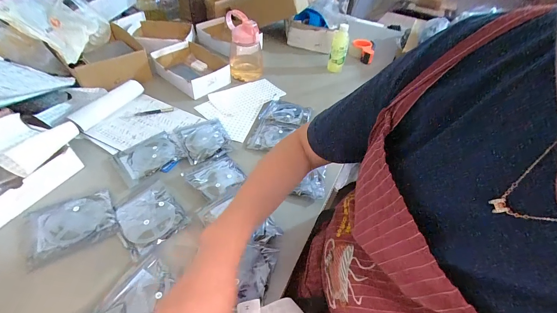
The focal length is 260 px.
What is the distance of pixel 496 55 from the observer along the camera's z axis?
211mm

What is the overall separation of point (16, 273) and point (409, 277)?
2.067ft

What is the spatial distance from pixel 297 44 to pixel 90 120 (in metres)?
0.83

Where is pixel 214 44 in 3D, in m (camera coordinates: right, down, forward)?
(-0.267, -0.470, 1.086)

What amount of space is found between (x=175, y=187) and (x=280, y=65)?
0.65 metres

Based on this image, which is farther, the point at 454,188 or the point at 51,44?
the point at 51,44

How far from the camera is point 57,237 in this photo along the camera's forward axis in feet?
1.64

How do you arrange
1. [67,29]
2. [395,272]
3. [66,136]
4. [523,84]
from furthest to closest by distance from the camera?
[67,29] → [66,136] → [395,272] → [523,84]

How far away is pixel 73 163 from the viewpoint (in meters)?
0.59

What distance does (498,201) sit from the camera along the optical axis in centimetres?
18.3

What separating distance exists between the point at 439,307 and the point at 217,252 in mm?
211

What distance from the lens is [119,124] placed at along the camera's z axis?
72.4 centimetres

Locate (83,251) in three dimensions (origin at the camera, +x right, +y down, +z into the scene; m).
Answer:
(-0.368, 0.180, 0.489)

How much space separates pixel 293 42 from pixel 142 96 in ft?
2.12

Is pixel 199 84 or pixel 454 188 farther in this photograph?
pixel 199 84

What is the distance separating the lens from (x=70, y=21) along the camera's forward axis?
888mm

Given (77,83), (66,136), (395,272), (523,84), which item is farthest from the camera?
(77,83)

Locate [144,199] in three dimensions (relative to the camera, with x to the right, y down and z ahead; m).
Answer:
(-0.290, 0.094, 0.564)

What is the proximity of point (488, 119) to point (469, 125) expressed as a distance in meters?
0.01

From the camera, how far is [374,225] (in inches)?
10.33

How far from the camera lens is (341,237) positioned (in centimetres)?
34.7

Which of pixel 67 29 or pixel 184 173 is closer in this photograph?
pixel 184 173

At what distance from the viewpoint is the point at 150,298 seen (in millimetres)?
431
